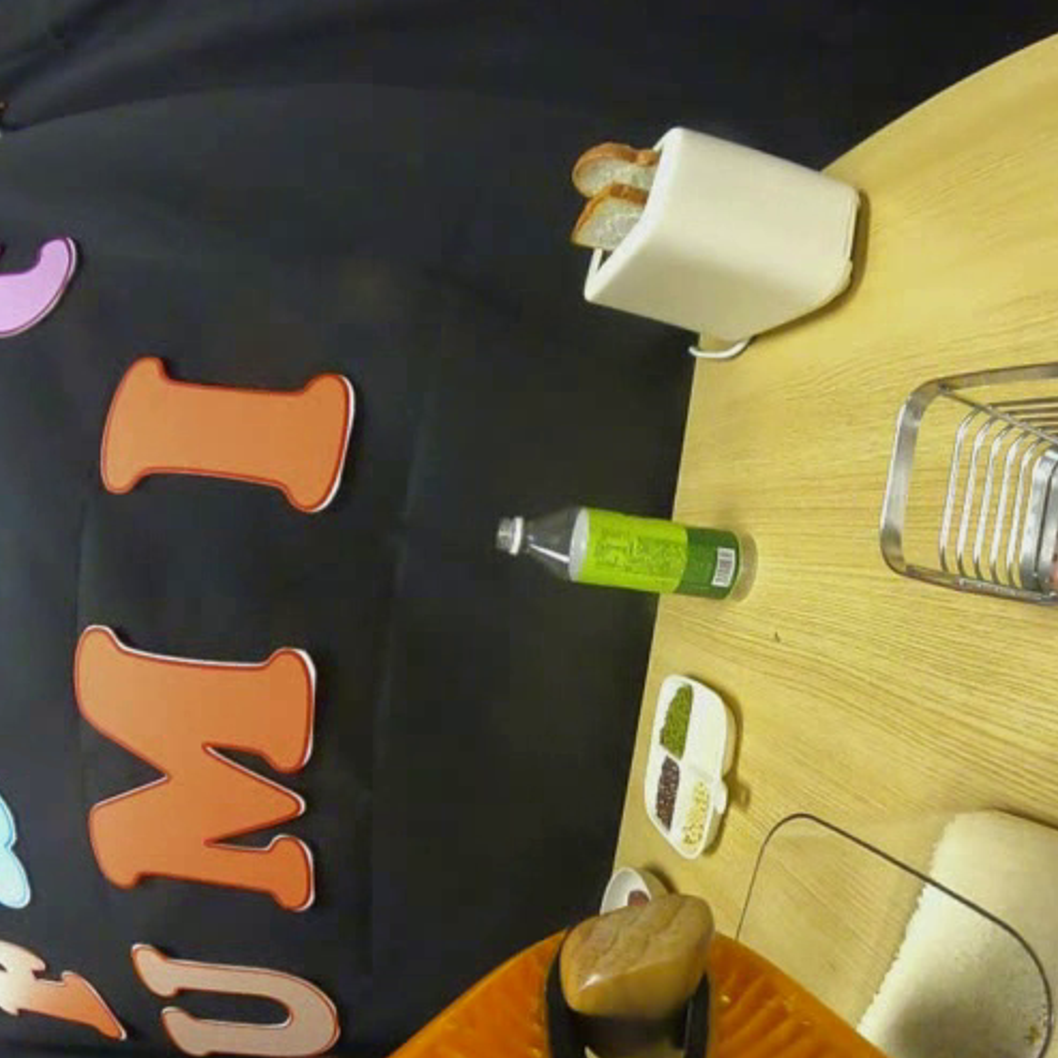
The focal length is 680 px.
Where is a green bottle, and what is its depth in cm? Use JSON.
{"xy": [598, 547], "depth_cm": 52.3}
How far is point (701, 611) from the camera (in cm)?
69.2
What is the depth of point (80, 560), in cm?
62.2
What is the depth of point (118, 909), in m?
0.682
